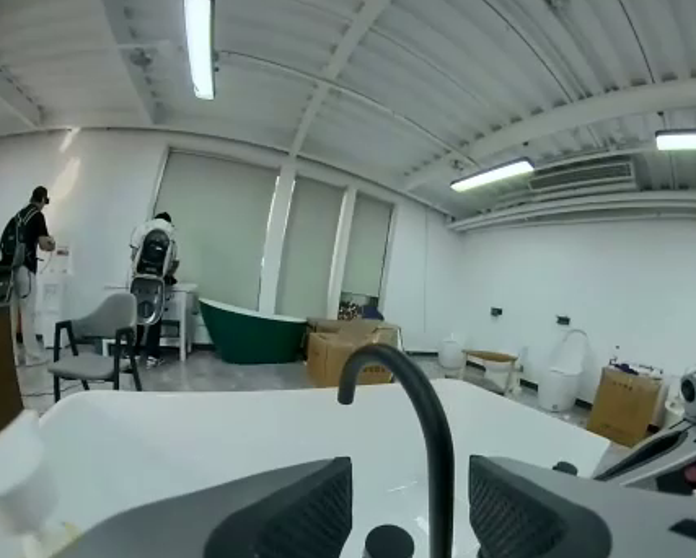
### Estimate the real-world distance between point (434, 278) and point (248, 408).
About 415.0 centimetres apart.

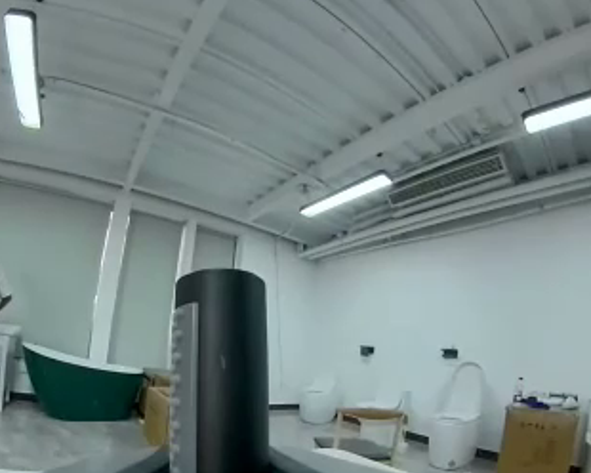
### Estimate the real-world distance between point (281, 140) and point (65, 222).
About 262.4 centimetres apart.

